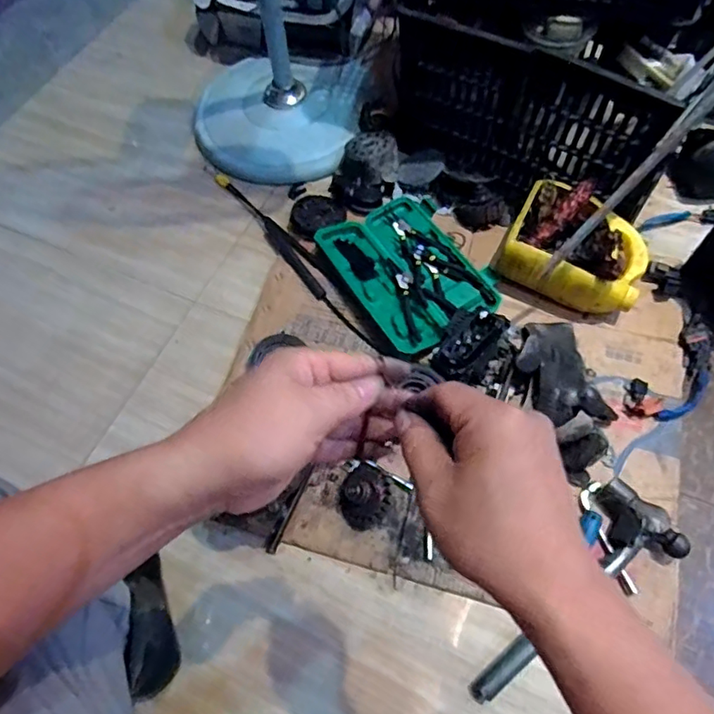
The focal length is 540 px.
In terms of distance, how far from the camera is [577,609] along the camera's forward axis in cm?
22.6

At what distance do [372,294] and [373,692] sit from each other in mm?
579

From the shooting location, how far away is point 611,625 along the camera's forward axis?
224 mm

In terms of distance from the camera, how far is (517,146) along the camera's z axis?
3.195ft

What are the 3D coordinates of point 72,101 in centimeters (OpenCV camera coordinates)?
(-66.8, -60.0, 127.3)

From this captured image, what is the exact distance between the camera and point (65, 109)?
126.1cm

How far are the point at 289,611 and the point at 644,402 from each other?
0.60 meters

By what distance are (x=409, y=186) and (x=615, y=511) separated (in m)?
0.67

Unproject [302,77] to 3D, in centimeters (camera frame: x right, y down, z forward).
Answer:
(-12.0, -61.7, 119.3)

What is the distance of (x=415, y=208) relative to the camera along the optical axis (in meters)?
1.01

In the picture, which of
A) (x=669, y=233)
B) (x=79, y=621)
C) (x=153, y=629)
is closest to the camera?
(x=79, y=621)

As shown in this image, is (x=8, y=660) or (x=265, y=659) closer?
(x=8, y=660)

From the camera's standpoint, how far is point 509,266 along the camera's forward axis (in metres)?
0.88

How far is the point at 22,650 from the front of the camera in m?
0.27

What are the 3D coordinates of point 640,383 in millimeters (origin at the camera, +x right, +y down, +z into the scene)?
(433, 40, 827)

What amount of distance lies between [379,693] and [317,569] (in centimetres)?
16.9

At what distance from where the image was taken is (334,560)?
0.75 metres

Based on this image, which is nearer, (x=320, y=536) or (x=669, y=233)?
(x=320, y=536)

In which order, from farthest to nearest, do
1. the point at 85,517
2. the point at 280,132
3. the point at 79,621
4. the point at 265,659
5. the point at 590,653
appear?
the point at 280,132 > the point at 265,659 > the point at 79,621 > the point at 85,517 > the point at 590,653

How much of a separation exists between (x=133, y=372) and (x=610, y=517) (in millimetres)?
767

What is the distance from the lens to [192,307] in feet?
3.17

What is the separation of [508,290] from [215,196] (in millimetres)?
602

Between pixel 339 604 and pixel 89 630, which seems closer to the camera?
pixel 89 630
